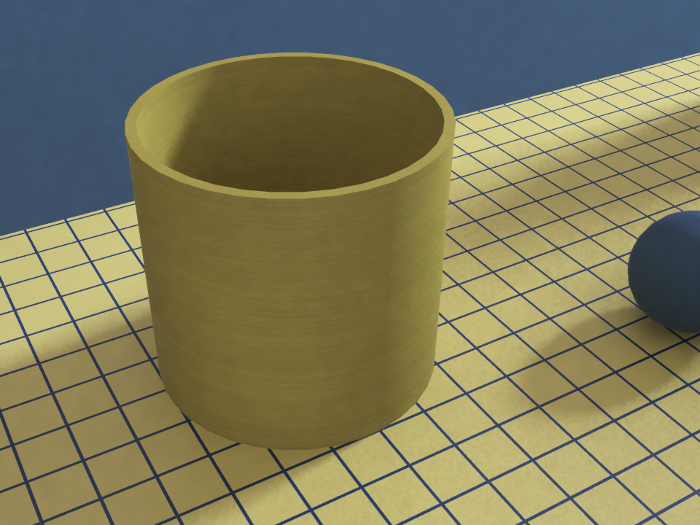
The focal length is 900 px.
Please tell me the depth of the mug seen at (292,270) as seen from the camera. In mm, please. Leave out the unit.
217
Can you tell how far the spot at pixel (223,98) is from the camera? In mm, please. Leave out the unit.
275
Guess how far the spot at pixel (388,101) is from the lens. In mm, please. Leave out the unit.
272
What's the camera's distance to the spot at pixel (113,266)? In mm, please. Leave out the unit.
325
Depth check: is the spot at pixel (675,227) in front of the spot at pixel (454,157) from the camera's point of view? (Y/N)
Y
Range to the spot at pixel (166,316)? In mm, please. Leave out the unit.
245
